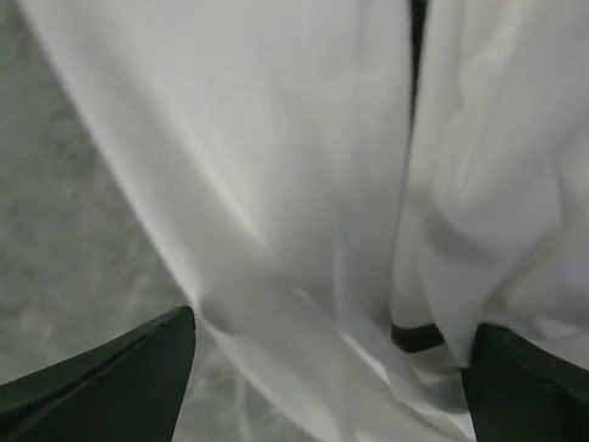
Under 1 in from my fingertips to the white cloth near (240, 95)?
No
